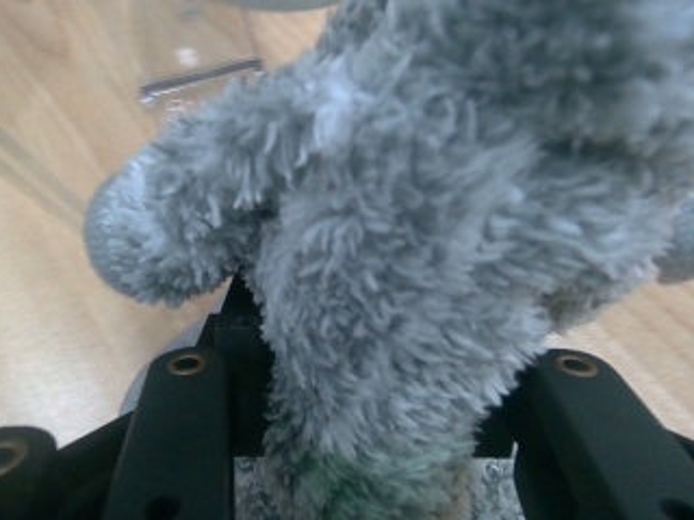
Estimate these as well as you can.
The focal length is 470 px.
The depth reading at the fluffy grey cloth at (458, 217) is 5.9 cm.
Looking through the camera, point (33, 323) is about 13.8 cm away.
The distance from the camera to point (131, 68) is 17.3 cm.
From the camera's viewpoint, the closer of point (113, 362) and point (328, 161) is point (328, 161).
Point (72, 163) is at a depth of 15.9 cm.
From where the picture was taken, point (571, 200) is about 5.8 cm away.
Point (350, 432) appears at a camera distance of 7.0 cm.
